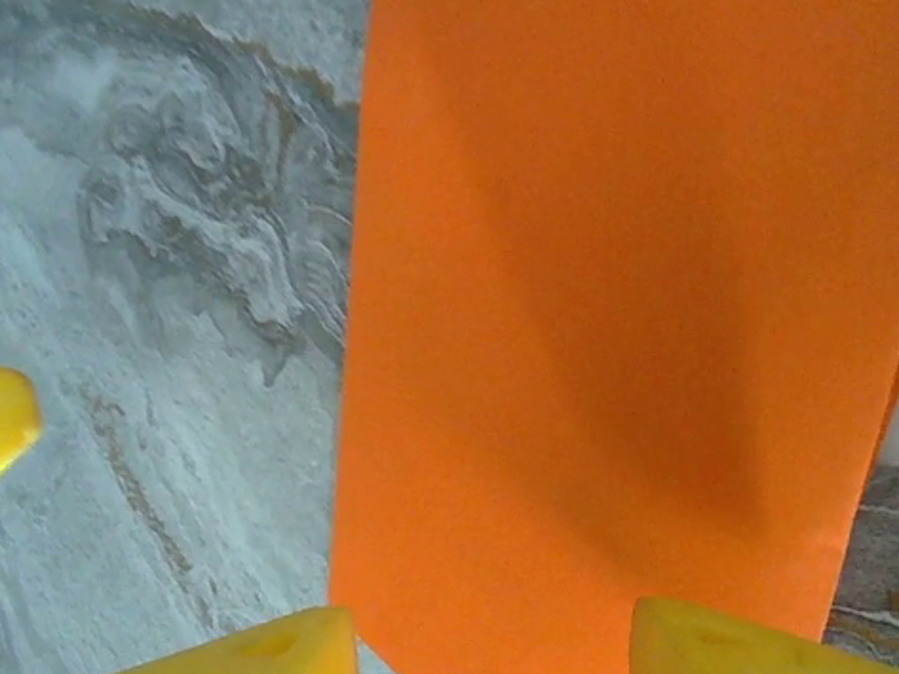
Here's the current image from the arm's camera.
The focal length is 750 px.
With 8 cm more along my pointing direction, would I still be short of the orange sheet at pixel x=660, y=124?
no
